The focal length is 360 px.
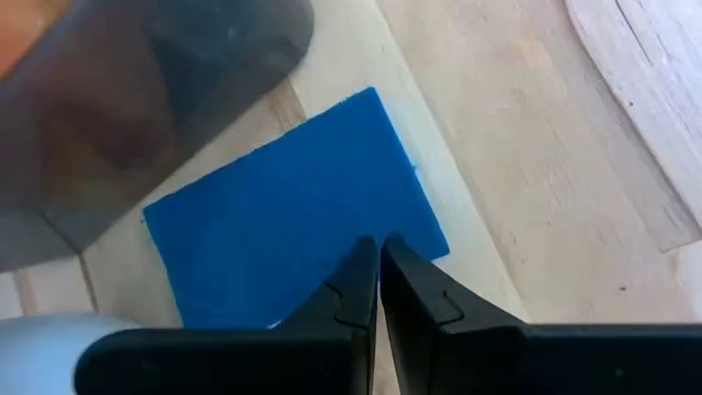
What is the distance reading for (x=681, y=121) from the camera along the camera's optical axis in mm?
114

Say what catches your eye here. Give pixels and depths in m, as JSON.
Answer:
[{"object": "blue sponge", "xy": [296, 219], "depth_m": 0.132}]

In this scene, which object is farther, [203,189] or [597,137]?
[203,189]

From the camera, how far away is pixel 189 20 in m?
0.10

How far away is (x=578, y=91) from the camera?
0.400 ft

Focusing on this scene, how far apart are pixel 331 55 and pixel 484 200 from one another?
8.4cm

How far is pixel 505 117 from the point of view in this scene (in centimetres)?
12.8

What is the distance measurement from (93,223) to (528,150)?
7.04 inches

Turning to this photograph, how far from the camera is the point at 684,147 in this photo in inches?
4.45

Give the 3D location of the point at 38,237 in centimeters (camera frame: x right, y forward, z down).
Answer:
(-12.1, 13.7, 1.6)

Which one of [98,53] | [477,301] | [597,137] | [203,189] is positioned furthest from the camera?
[203,189]

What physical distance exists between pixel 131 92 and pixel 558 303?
153mm

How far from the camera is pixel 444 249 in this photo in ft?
0.40

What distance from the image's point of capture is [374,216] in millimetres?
126

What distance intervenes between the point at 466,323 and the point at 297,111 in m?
0.11

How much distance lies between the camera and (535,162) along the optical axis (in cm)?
12.4

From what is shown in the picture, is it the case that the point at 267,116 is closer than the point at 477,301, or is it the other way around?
the point at 477,301

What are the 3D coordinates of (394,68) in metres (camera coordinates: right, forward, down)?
(0.018, 0.140, -0.050)
